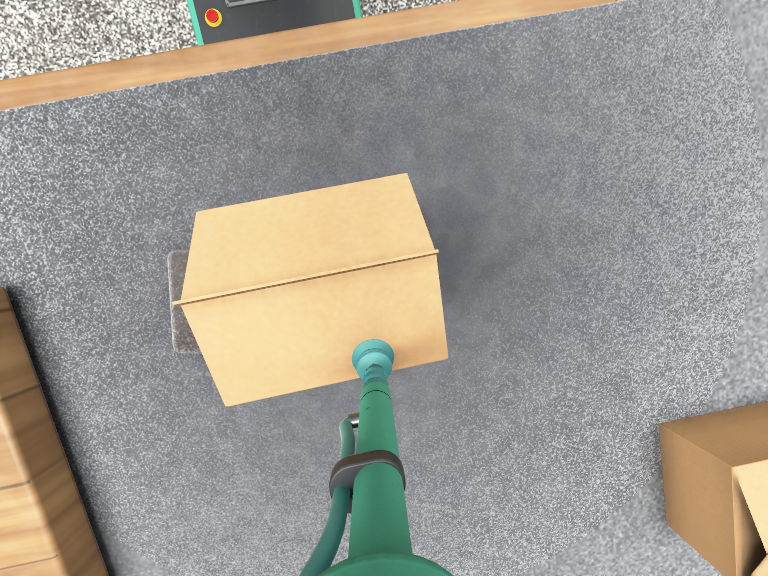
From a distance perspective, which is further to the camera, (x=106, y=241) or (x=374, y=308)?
(x=106, y=241)

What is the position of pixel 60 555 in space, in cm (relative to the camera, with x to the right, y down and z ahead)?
(-51.3, 42.5, 45.5)

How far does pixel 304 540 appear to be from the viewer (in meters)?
0.543

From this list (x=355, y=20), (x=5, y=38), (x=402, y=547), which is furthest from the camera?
(x=5, y=38)

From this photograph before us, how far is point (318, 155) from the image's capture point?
0.464m

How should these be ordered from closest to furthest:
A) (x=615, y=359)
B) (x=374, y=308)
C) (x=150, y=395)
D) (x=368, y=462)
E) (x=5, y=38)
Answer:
1. (x=368, y=462)
2. (x=374, y=308)
3. (x=150, y=395)
4. (x=615, y=359)
5. (x=5, y=38)

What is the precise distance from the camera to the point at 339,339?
214mm

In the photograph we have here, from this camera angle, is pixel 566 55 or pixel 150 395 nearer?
pixel 566 55

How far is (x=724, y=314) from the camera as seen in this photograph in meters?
0.529

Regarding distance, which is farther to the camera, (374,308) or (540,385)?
(540,385)

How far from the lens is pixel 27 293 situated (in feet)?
1.535

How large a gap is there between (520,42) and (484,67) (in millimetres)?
69

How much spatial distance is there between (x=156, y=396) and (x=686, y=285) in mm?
962

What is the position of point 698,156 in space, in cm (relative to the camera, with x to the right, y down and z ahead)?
(54.0, -22.6, 49.3)

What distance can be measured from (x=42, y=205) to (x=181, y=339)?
30.4 centimetres

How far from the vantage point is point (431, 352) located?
0.226 meters

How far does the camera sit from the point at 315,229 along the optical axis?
219 mm

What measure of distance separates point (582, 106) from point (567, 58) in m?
0.079

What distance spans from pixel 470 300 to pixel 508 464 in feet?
1.071

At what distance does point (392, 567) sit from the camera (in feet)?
0.186

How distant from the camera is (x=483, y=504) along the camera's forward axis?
1.809 ft

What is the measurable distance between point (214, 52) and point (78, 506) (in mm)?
788

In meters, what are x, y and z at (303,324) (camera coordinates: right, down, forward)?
(-0.058, 0.026, 0.207)
